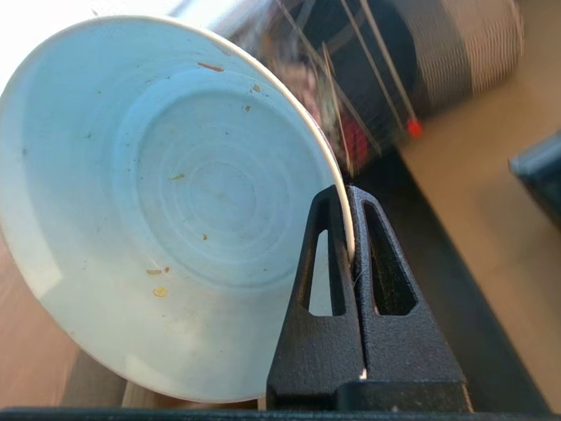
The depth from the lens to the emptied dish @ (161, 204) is 7.0 in.
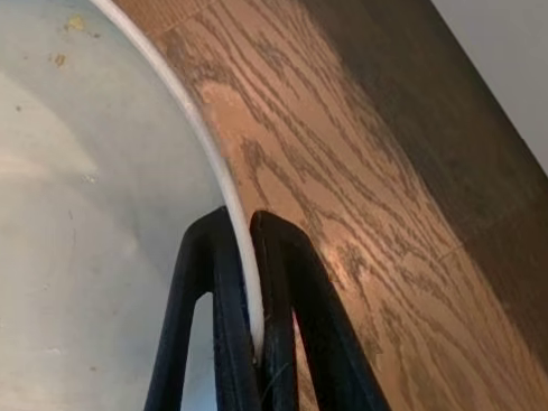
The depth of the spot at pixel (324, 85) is 26.6 in.
